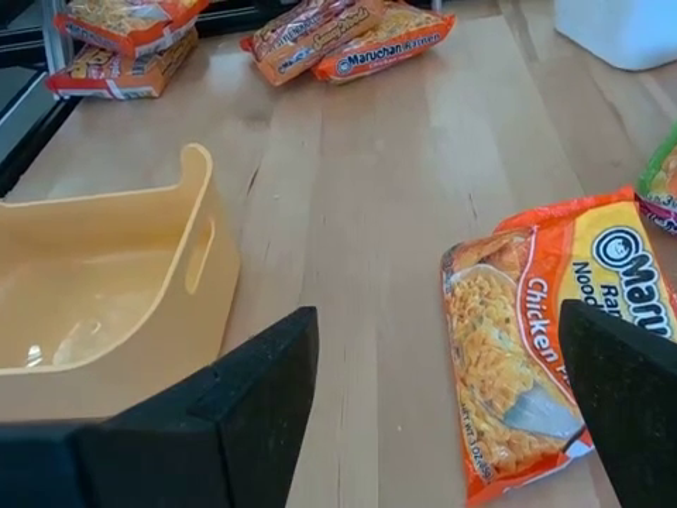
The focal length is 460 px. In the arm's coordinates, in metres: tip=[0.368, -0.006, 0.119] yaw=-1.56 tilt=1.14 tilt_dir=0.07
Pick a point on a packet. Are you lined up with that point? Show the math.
Packet: pixel (569, 251)
Spot straight below the gripper: (451, 501)
Error right in the image: about 0.072 m
Error up in the image: about 0.104 m
Image right, in the arm's axes = (cos(yaw), sin(yaw)) = (cos(-1.56), sin(-1.56)) = (0.011, -1.000)
Image up, in the arm's axes = (-sin(yaw), cos(yaw)) = (1.000, 0.011)
Move = error right * image right + error up * image up = 0.072 * (0.011, -1.000) + 0.104 * (1.000, 0.011) = (0.105, -0.071) m
New position = tip + move = (0.368, -0.006) + (0.105, -0.071) = (0.473, -0.077) m
Distance to move = sqrt(0.105^2 + (-0.071)^2) = 0.127 m
Lined up (within 0.02 m)? 0.127 >= 0.02, so no
